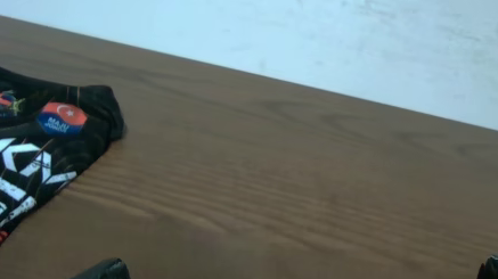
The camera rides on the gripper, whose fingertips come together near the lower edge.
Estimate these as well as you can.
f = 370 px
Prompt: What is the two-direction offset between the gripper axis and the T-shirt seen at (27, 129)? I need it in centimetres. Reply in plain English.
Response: The alignment correction needed for the T-shirt seen at (27, 129) in the gripper's frame is 24.6 cm left and 5.7 cm down.

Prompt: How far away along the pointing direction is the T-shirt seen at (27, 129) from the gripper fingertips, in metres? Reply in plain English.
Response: Counting only the direction the gripper points, the T-shirt seen at (27, 129) is ahead of the jaw tips by 0.227 m.

